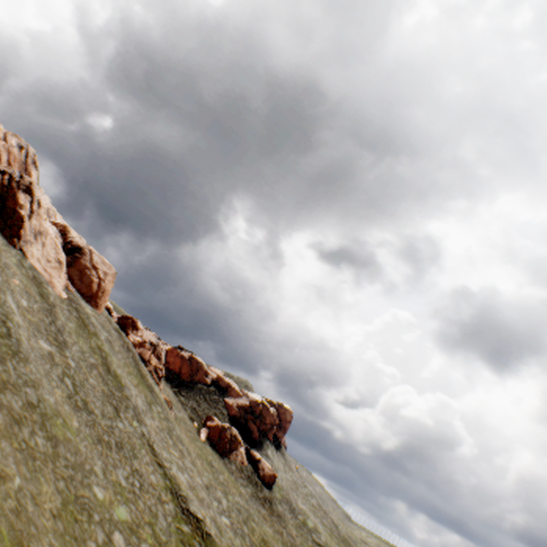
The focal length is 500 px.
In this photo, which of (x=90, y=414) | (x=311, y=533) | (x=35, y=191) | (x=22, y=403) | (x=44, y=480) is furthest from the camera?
(x=311, y=533)

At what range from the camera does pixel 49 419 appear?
33.5 metres

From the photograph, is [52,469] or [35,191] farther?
[35,191]

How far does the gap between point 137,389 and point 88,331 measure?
8.21 metres

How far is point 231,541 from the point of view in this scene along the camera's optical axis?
51100mm

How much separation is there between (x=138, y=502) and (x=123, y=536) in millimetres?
5278

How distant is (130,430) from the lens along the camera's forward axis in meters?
45.7

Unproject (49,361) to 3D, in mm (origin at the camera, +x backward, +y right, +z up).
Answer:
(-40070, -18022, -6700)

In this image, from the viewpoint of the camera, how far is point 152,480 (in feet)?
142

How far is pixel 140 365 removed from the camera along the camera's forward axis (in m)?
61.3

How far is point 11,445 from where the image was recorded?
27.8m

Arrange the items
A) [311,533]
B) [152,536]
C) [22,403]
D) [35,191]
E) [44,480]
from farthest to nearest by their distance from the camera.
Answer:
[311,533]
[35,191]
[152,536]
[22,403]
[44,480]

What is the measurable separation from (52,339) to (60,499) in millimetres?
16540

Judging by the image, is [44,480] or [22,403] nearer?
[44,480]

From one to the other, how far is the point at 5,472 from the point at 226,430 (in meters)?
51.6

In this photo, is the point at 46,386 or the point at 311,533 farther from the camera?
the point at 311,533

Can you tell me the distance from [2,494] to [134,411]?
2500cm

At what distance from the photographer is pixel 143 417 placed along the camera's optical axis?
165ft

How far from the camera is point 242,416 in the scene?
82688 millimetres

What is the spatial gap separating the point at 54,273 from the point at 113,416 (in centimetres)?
1822

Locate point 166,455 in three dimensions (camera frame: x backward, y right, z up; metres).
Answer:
(-49.52, -10.41, -16.83)

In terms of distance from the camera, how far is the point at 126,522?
116ft

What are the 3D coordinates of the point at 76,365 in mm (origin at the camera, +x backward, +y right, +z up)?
(-44200, -17478, -7762)
